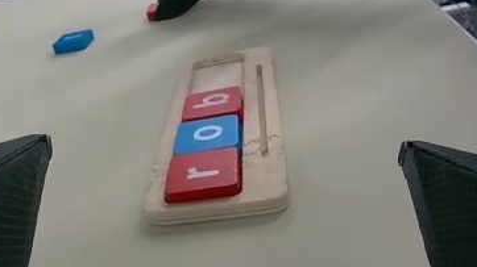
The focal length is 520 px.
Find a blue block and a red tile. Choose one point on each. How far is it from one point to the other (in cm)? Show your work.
Blue block: at (216, 133), depth ≈ 24.0 cm
Red tile: at (206, 174), depth ≈ 21.3 cm
Gap in the image plane ≈ 1.7 cm
Depth gap = 24.0 - 21.3 = 2.7 cm
Total distance = √(gap in the image plane² + depth gap²) = √(1.7² + 2.7²) = 3.2 cm
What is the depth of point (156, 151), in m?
0.262
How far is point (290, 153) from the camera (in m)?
0.234
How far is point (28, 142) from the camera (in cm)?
9.3
